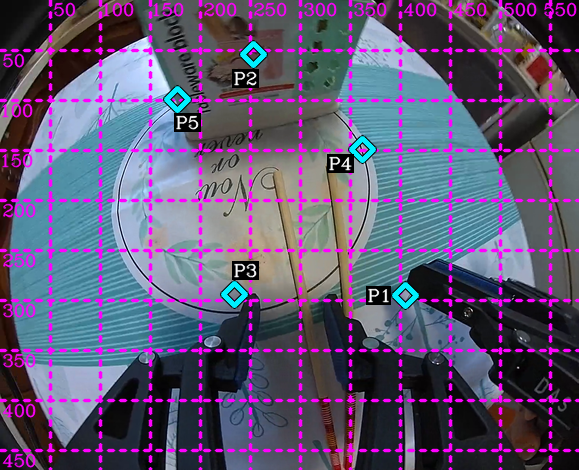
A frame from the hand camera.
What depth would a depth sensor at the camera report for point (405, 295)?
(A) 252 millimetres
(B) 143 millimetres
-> B
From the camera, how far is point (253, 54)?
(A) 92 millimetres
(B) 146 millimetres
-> A
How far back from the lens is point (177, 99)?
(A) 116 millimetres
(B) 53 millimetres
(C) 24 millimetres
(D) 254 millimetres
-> A
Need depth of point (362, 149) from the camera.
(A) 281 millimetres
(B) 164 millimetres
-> B
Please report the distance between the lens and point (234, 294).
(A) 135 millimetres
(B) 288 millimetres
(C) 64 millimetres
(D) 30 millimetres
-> A
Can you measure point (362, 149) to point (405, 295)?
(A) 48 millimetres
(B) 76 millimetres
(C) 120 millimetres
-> C
